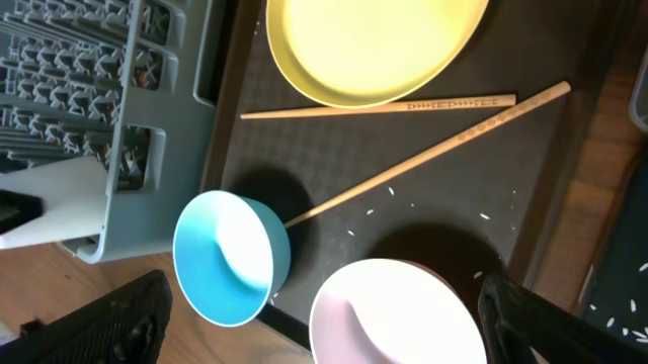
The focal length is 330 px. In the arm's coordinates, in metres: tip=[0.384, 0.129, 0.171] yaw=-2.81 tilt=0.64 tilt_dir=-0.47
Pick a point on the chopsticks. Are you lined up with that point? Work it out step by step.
Chopsticks: at (435, 152)
Where the gripper would land if it went straight down: (427, 229)
Gap right in the picture ~ 0.006 m
Gap up in the picture ~ 0.059 m
Picture right, in the arm's axes = (cos(yaw), sin(yaw)) = (cos(-2.81), sin(-2.81)) = (-0.946, -0.326)
Picture up, in the arm's axes = (-sin(yaw), cos(yaw)) = (0.326, -0.946)
Move = gap right * picture right + gap up * picture up = 0.006 * (-0.946, -0.326) + 0.059 * (0.326, -0.946) = (0.014, -0.058) m
Goal = tip + move = (0.384, 0.129) + (0.014, -0.058) = (0.398, 0.071) m
Distance to move = sqrt(0.014**2 + (-0.058)**2) = 0.060 m
Lined up (within 0.02 m)? 0.060 >= 0.02, so no
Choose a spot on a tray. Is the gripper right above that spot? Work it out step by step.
Tray: at (457, 211)
Where the gripper would land if it went straight down: (427, 229)
Gap right in the picture ~ 0.021 m
Gap up in the picture ~ 0.015 m
Picture right, in the arm's axes = (cos(yaw), sin(yaw)) = (cos(-2.81), sin(-2.81)) = (-0.946, -0.326)
Picture up, in the arm's axes = (-sin(yaw), cos(yaw)) = (0.326, -0.946)
Move = gap right * picture right + gap up * picture up = 0.021 * (-0.946, -0.326) + 0.015 * (0.326, -0.946) = (-0.015, -0.021) m
Goal = tip + move = (0.384, 0.129) + (-0.015, -0.021) = (0.369, 0.108) m
Distance to move = sqrt((-0.015)**2 + (-0.021)**2) = 0.026 m
Lined up (within 0.02 m)? 0.026 >= 0.02, so no
